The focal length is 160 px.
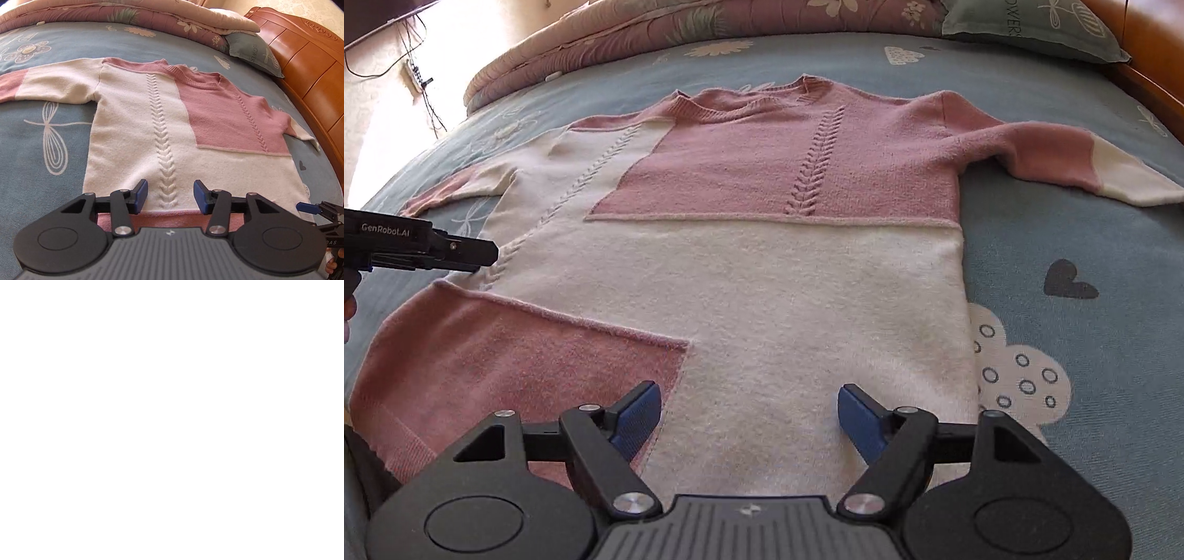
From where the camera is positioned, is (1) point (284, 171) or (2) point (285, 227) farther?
(1) point (284, 171)

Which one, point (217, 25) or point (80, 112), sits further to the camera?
point (217, 25)

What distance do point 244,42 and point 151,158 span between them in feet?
2.96

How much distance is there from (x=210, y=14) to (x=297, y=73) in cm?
64.4

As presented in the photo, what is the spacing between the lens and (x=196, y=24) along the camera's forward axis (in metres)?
0.71

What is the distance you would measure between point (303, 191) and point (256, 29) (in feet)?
3.24

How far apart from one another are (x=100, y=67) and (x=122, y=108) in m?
0.13

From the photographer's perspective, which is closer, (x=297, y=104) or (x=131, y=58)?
(x=131, y=58)

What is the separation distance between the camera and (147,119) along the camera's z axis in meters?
0.24

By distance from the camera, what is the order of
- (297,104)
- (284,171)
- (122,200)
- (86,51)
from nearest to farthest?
(122,200)
(284,171)
(86,51)
(297,104)

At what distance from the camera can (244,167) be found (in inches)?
9.72

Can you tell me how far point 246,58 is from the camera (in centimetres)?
72.3

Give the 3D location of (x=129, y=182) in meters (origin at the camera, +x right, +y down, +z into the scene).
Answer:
(-0.045, 0.041, 0.169)

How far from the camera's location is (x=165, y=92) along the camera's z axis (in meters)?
0.31

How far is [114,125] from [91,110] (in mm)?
55

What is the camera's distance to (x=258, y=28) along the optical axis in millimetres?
710

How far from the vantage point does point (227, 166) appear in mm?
234

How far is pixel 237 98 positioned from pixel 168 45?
0.35 meters

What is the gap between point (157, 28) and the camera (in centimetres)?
67.7

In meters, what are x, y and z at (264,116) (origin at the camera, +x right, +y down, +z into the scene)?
(0.273, -0.085, 0.404)

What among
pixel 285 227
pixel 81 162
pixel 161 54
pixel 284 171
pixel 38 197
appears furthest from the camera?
pixel 161 54

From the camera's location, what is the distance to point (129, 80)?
29.0cm

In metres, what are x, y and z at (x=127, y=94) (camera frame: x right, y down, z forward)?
(-0.075, -0.088, 0.263)
